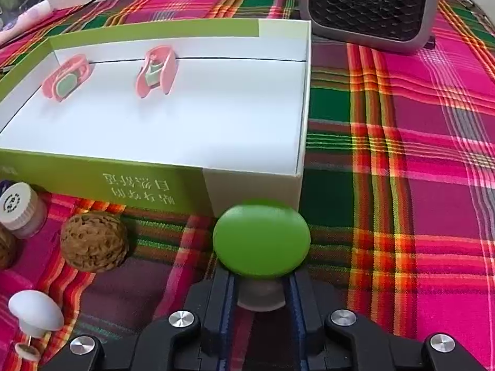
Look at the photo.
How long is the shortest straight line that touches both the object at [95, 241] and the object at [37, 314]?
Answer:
0.7 in
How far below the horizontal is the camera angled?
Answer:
51 deg
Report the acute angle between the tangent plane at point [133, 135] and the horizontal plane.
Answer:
1 deg
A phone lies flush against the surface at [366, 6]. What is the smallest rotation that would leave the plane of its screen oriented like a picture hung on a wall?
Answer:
6 deg
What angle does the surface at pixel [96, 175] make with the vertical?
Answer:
0 deg
